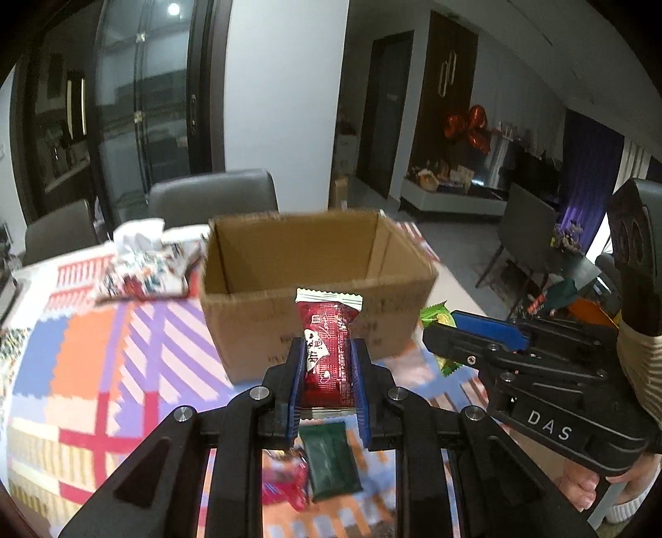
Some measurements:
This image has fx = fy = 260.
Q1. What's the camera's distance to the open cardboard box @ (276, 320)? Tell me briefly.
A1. About 22.3 centimeters from the camera.

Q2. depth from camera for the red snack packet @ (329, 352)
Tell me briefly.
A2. It's roughly 11.6 centimeters from the lens.

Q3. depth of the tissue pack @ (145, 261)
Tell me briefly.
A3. Somewhere near 36.4 centimeters.

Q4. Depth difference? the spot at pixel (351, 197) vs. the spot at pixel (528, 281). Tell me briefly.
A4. Something like 158.9 centimeters.

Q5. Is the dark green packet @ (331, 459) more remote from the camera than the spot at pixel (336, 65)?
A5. No.

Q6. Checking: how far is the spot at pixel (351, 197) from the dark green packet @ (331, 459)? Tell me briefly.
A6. About 285.1 centimeters, straight-line.

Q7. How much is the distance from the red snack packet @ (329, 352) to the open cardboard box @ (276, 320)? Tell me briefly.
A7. Estimated: 11.7 centimeters.

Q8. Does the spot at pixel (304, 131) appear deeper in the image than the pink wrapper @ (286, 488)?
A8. Yes.

